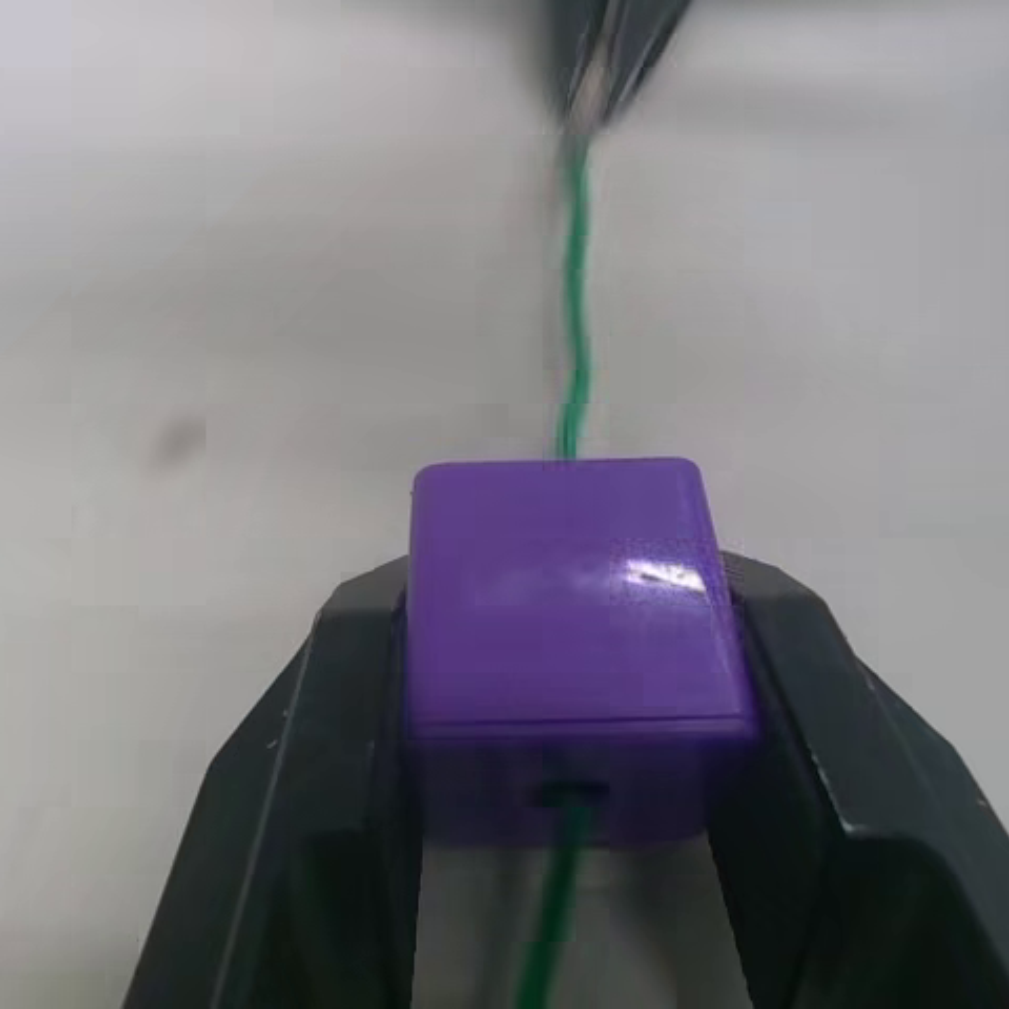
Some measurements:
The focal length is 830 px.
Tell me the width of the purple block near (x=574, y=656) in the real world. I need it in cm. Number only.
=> 3
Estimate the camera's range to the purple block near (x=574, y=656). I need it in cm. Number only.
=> 7
